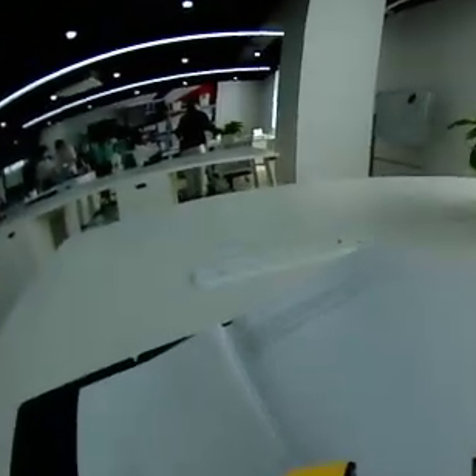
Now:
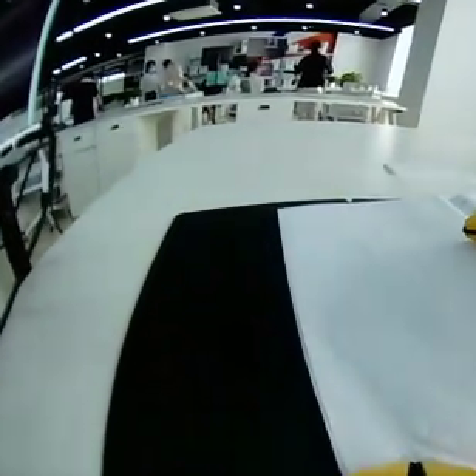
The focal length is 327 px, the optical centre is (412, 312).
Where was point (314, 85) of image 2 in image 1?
[196, 145]
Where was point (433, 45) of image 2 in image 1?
[298, 82]
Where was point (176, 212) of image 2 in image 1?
[22, 401]
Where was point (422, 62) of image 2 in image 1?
[291, 101]
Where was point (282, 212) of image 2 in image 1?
[82, 394]
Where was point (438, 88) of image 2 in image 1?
[310, 124]
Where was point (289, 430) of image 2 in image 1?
out of view
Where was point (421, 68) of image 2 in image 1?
[291, 107]
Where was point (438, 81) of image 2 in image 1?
[309, 116]
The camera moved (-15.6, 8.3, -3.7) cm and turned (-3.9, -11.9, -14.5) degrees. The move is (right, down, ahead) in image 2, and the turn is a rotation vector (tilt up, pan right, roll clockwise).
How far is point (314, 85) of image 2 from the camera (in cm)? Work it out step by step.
In image 1: (196, 145)
Lens distortion: too large to triangulate
Depth ≈ 350.1 cm
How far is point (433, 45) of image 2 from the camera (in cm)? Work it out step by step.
In image 1: (298, 82)
Lens distortion: too large to triangulate
Depth ≈ 205.4 cm
